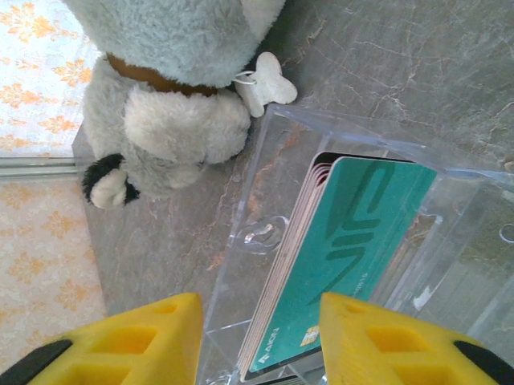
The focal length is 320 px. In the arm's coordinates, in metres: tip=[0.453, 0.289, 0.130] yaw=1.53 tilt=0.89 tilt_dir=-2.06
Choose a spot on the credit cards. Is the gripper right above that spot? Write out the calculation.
Credit cards: pixel (353, 241)
Going straight down, the gripper lands at: (275, 301)
Error right in the picture ≈ 0.011 m
Error up in the picture ≈ 0.017 m
Picture right, in the arm's axes = (cos(yaw), sin(yaw)) = (cos(1.53), sin(1.53)) = (0.041, 0.999)
Picture up, in the arm's axes = (-sin(yaw), cos(yaw)) = (-0.999, 0.041)
Move = error right * picture right + error up * picture up = 0.011 * (0.041, 0.999) + 0.017 * (-0.999, 0.041) = (-0.017, 0.012) m
Goal = tip + move = (0.453, 0.289) + (-0.017, 0.012) = (0.436, 0.301) m
Length of the move = sqrt((-0.017)^2 + 0.012^2) = 0.021 m
Lined up (within 0.02 m)? 0.021 >= 0.02, so no
